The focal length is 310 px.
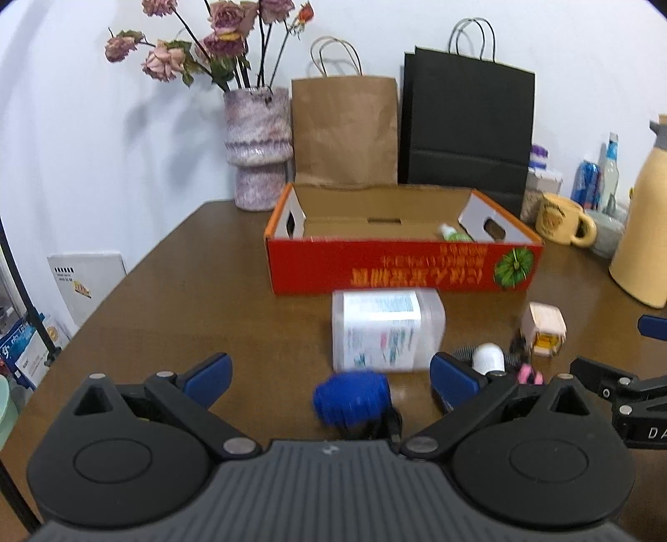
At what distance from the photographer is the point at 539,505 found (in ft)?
0.111

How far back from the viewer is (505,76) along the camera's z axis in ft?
1.413

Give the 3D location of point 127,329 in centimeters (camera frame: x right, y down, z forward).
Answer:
(-22.8, 5.8, 29.1)

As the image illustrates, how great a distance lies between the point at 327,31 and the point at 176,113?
15.47 inches

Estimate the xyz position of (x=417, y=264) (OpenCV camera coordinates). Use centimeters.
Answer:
(9.3, -1.4, 33.0)

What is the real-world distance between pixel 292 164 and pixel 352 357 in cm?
51.9

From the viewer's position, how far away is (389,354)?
0.234 metres

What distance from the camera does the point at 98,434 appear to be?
5.0cm

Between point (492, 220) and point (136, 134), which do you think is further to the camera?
point (136, 134)

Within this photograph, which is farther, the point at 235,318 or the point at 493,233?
the point at 493,233

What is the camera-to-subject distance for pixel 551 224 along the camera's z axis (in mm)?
503

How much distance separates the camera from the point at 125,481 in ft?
0.129

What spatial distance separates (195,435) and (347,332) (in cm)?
16.7

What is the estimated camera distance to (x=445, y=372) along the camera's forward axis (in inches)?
4.78

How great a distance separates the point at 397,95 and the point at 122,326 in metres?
0.609

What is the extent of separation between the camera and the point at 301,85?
1.752 ft

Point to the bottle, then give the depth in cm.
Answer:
(386, 329), 22.1 cm
